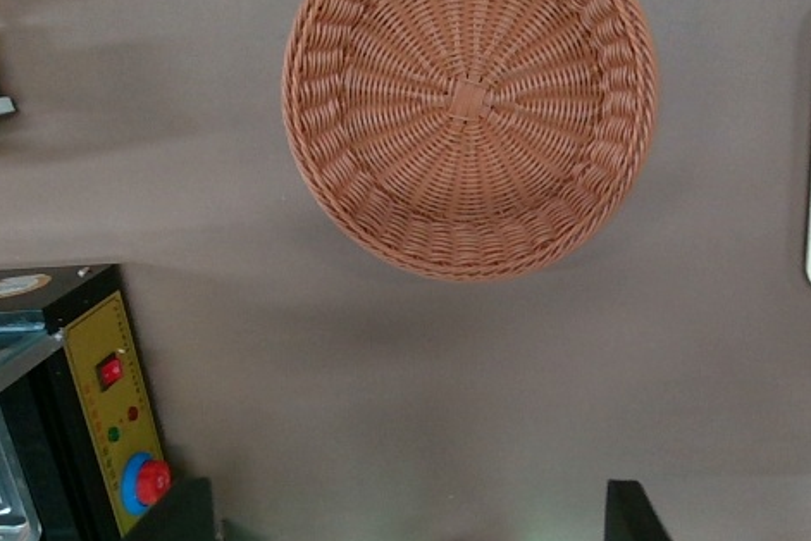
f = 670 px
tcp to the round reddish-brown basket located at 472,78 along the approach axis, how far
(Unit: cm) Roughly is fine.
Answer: Approx. 42 centimeters
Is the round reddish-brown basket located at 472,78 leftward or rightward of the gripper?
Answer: Right
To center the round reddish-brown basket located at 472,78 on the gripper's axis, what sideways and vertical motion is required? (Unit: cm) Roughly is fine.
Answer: Right: 2 centimeters, up: 15 centimeters
